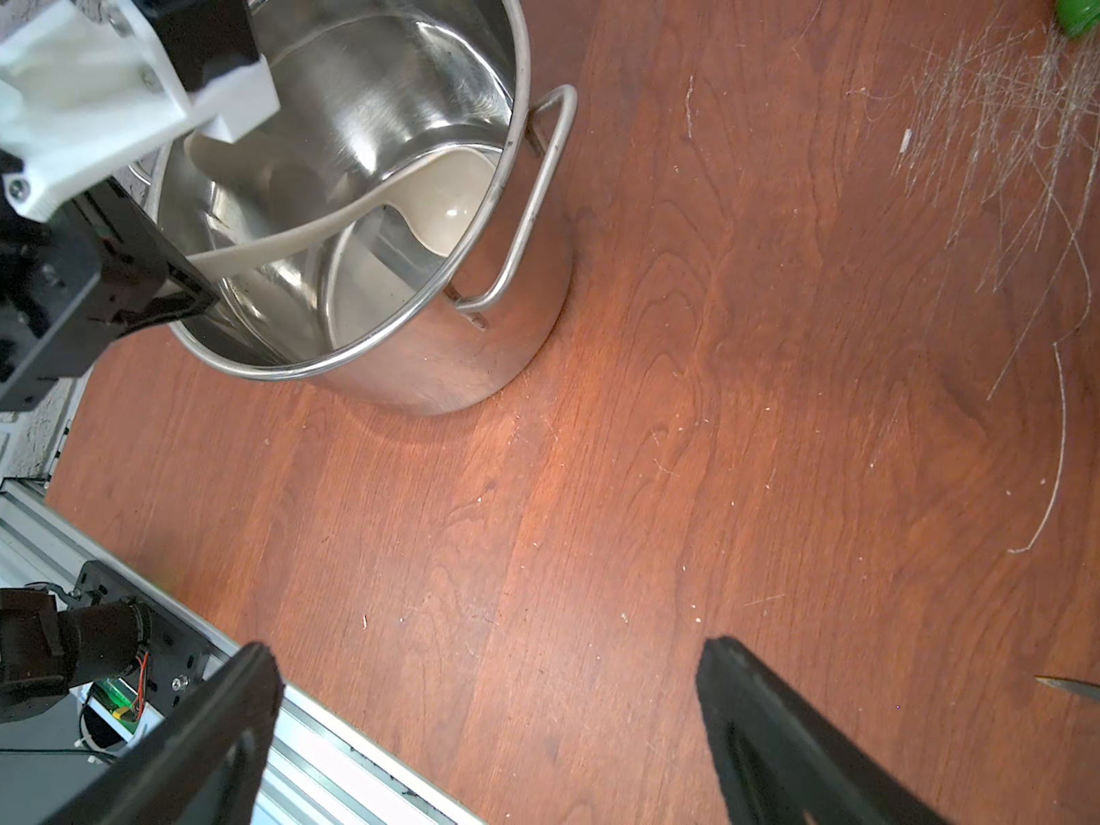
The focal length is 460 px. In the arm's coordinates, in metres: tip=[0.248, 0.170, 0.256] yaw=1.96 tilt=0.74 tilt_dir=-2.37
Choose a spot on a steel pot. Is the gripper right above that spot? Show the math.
Steel pot: at (416, 331)
Going straight down, the gripper lands at: (611, 561)
Gap right in the picture ≈ -0.082 m
Gap up in the picture ≈ 0.117 m
Picture right, in the arm's axes = (cos(yaw), sin(yaw)) = (cos(1.96), sin(1.96)) = (-0.379, 0.925)
Picture up, in the arm's axes = (-sin(yaw), cos(yaw)) = (-0.925, -0.379)
Move = gap right × picture right + gap up × picture up = -0.082 × (-0.379, 0.925) + 0.117 × (-0.925, -0.379) = (-0.077, -0.120) m
Goal = tip + move = (0.248, 0.170) + (-0.077, -0.120) = (0.171, 0.050) m
Distance to move = √((-0.077)² + (-0.120)²) = 0.143 m
Lined up (within 0.02 m)? 0.143 ≥ 0.02, so no
